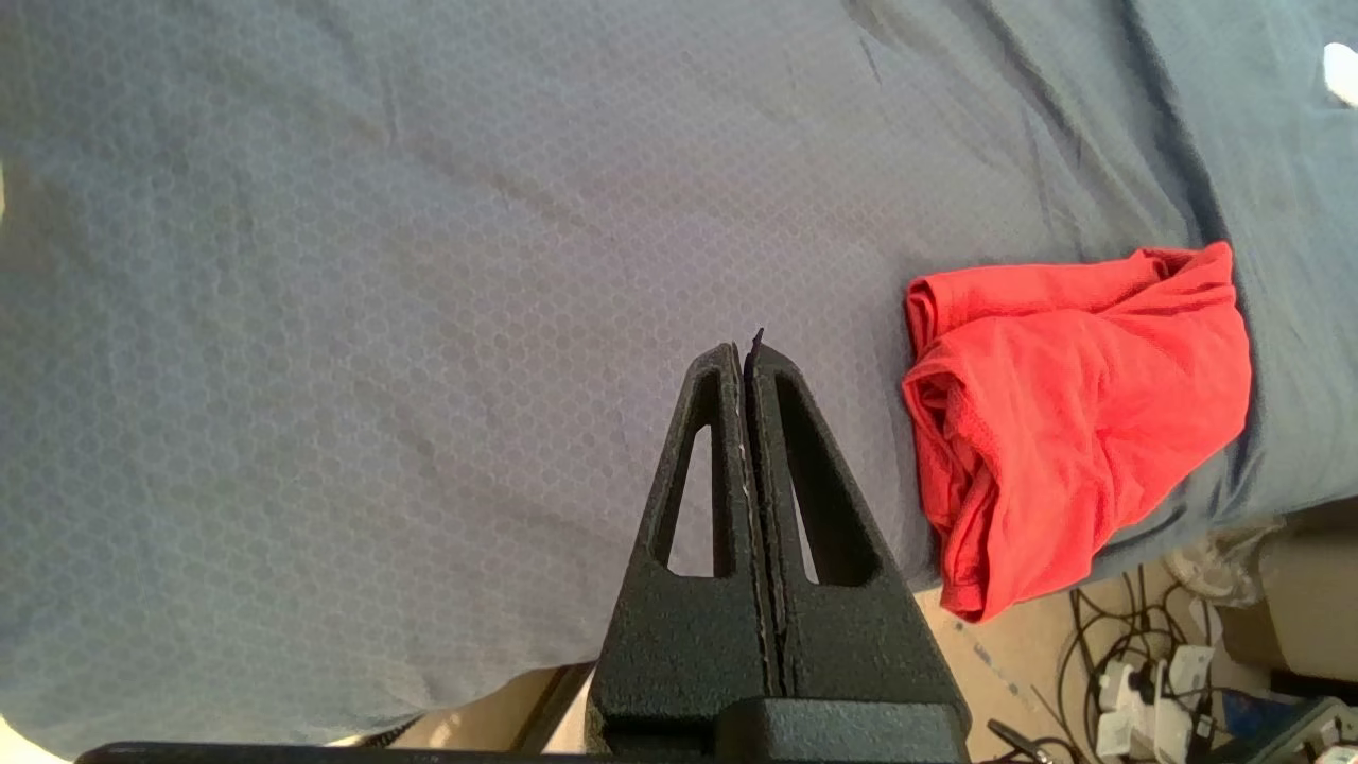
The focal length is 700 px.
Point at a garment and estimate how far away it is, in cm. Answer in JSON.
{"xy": [1072, 414], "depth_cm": 36.8}
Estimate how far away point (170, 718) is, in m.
0.20
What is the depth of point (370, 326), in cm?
23.1
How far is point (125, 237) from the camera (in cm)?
21.0
